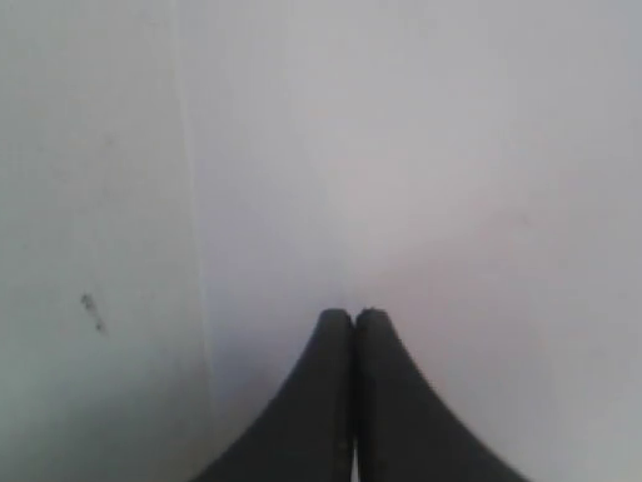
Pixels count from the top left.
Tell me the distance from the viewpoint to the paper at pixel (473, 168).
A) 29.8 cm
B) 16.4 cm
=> B
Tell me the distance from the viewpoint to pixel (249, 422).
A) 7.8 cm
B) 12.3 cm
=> B
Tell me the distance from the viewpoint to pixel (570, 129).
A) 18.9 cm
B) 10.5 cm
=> A
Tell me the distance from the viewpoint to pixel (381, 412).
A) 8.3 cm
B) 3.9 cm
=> A
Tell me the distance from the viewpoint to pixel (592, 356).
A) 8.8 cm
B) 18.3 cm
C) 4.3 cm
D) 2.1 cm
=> B
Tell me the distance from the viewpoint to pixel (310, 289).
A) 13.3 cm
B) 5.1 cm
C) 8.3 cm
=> A
